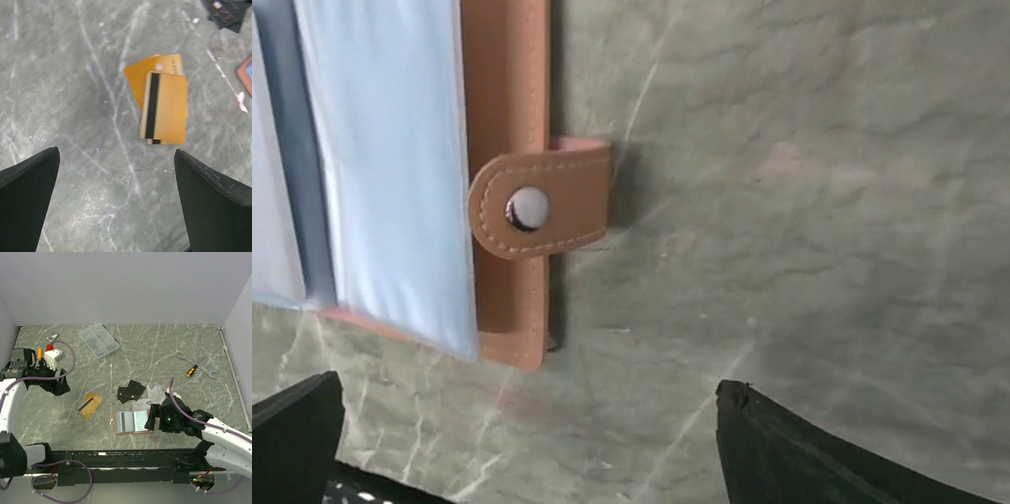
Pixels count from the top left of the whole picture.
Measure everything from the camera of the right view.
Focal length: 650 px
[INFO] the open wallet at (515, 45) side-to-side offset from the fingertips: Left 0.1 in
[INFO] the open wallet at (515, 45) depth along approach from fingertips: 2.4 in
